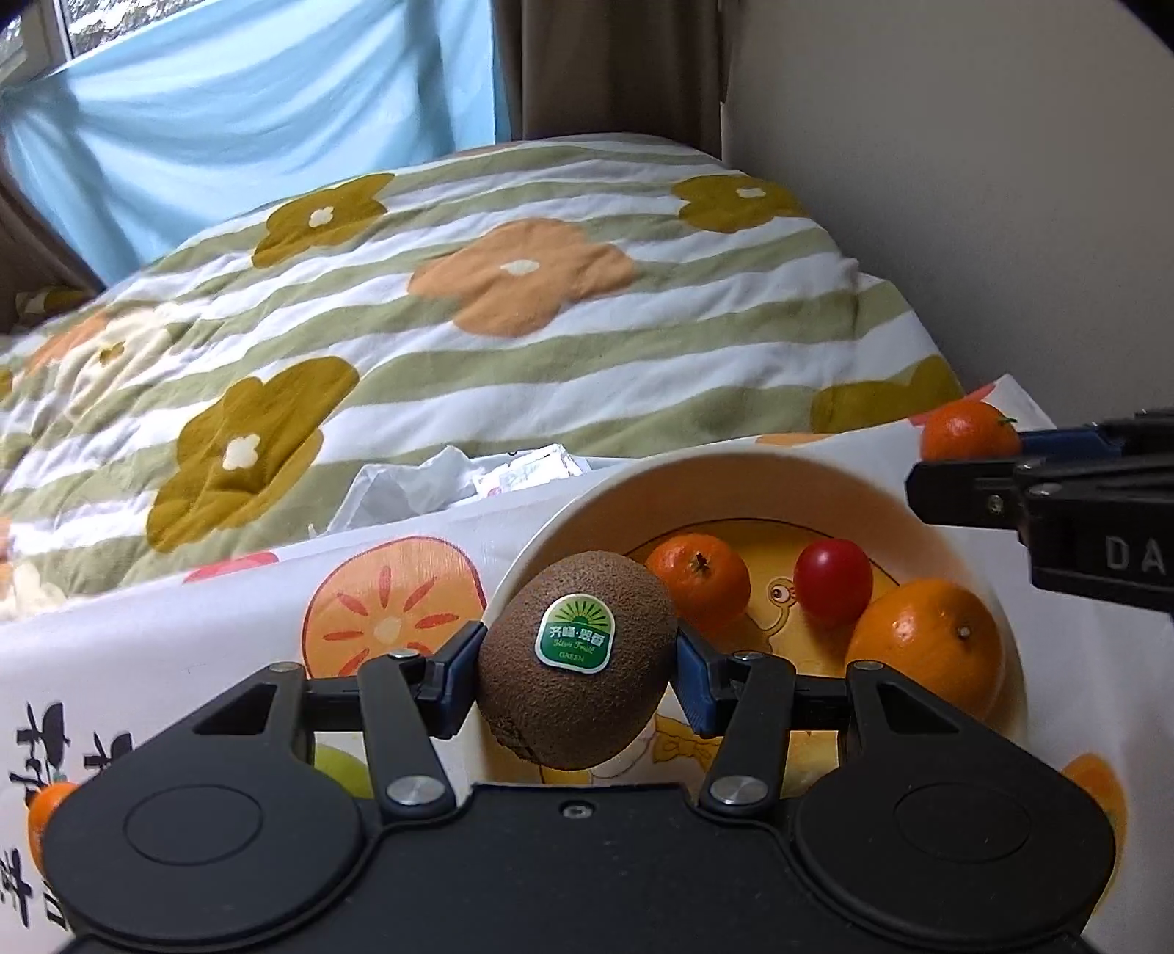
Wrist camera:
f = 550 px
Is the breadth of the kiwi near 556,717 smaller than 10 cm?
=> Yes
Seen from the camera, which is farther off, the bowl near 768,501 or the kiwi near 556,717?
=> The bowl
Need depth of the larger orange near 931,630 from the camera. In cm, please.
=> Roughly 14.3 cm
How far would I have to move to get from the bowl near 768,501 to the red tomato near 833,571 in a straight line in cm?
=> Roughly 4.4 cm
